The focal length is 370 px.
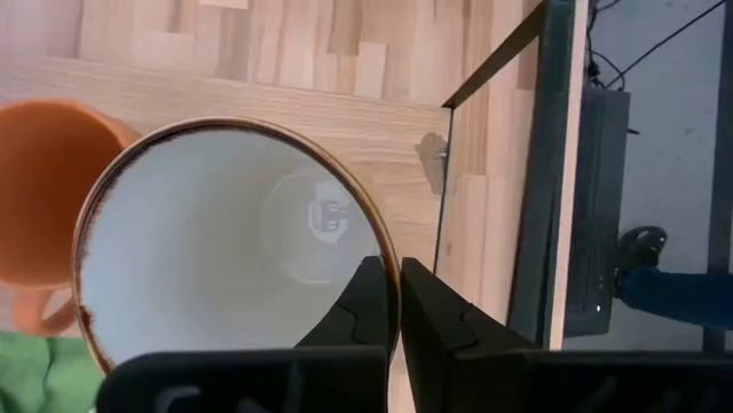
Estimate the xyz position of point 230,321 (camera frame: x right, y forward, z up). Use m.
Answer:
(-0.049, 0.135, -0.041)

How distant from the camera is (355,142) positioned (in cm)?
27.5

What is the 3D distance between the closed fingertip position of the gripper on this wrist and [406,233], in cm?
16.6

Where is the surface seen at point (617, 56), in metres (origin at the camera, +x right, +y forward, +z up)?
(0.827, 1.201, 0.496)

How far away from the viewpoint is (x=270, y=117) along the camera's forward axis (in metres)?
0.274

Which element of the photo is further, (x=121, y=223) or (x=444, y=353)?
(x=121, y=223)

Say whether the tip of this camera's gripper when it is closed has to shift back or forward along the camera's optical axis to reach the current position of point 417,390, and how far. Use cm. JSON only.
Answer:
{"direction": "back", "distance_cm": 2.6}

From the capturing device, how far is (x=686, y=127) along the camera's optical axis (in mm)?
1195

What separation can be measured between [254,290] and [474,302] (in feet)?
0.743

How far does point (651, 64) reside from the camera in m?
1.203

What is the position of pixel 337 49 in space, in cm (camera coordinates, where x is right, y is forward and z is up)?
(-2.4, 31.8, 13.6)

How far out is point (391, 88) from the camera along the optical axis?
1.048 feet

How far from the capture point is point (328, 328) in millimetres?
65

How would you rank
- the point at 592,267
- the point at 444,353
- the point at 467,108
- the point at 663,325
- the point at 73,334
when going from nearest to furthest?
1. the point at 444,353
2. the point at 73,334
3. the point at 467,108
4. the point at 592,267
5. the point at 663,325

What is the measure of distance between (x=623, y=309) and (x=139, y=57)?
54.42 inches

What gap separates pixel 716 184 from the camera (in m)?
1.189

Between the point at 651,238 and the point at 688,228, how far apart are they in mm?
175

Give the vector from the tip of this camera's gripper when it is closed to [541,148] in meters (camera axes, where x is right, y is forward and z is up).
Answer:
(0.057, 0.033, 0.042)

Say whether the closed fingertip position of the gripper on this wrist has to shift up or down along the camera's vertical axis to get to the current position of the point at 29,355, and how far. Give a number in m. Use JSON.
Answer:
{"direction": "down", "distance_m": 0.097}

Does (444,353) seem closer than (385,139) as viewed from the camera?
Yes

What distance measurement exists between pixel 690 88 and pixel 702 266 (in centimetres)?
57.7

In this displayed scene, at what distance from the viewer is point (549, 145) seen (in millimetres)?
141

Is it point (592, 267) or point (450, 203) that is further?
point (592, 267)

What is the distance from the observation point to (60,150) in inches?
7.67

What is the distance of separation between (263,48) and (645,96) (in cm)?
135.1

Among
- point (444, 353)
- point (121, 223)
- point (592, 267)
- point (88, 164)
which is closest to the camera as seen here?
point (444, 353)

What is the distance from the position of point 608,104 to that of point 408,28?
59.5 centimetres
